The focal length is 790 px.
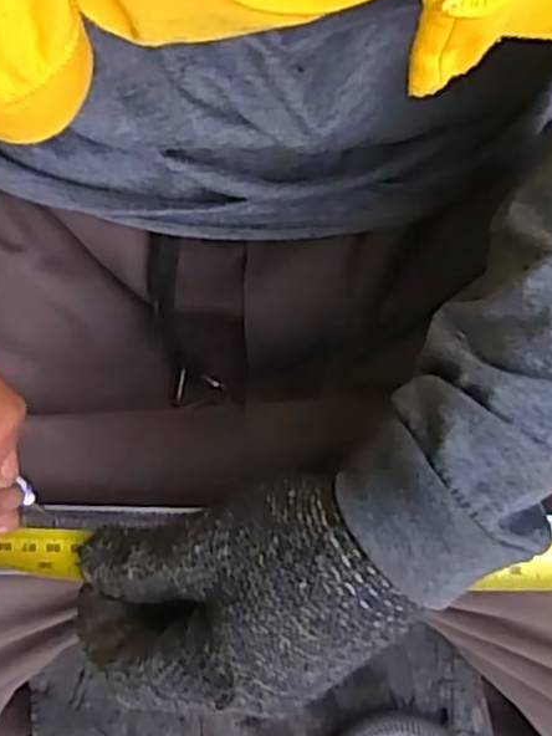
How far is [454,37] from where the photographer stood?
0.229m

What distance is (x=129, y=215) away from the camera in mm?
348

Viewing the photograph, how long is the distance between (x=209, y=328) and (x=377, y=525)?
0.527 ft

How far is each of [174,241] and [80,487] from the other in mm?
121

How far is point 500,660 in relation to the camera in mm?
385

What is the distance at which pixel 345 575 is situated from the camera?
26.4 centimetres

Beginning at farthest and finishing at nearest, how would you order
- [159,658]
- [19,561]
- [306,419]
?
1. [306,419]
2. [19,561]
3. [159,658]

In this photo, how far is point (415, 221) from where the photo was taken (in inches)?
14.63

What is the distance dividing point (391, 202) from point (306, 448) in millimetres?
118

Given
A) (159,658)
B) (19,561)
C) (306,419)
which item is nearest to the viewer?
(159,658)

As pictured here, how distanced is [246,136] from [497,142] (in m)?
0.126

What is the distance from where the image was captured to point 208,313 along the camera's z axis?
38.6 cm

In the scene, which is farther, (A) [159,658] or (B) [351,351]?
(B) [351,351]

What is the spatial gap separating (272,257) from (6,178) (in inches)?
4.89

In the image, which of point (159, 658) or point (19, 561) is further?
point (19, 561)

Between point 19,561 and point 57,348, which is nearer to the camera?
point 19,561

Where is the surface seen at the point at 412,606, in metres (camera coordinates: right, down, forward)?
(0.046, 0.083, 0.271)

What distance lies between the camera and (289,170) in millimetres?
356

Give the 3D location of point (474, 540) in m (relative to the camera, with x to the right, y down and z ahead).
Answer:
(0.063, 0.056, 0.255)

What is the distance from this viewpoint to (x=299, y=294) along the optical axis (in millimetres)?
367

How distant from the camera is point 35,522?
0.326m

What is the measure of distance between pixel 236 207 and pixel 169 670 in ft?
0.642

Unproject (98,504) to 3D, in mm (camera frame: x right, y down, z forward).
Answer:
(-76, 58, 326)
